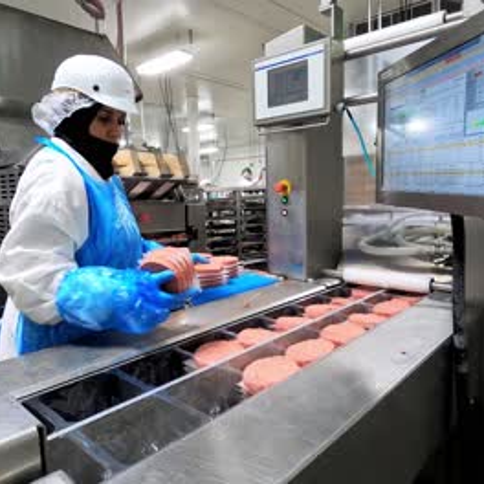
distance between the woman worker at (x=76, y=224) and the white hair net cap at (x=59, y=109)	0.40 m
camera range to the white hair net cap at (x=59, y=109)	1.50 m
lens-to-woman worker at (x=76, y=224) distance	1.36 m
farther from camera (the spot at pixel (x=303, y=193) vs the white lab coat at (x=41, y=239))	the spot at pixel (x=303, y=193)
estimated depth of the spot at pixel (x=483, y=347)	1.43 m
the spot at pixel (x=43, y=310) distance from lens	1.30 m
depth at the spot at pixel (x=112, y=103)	1.49 m
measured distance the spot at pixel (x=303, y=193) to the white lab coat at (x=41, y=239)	1.21 m
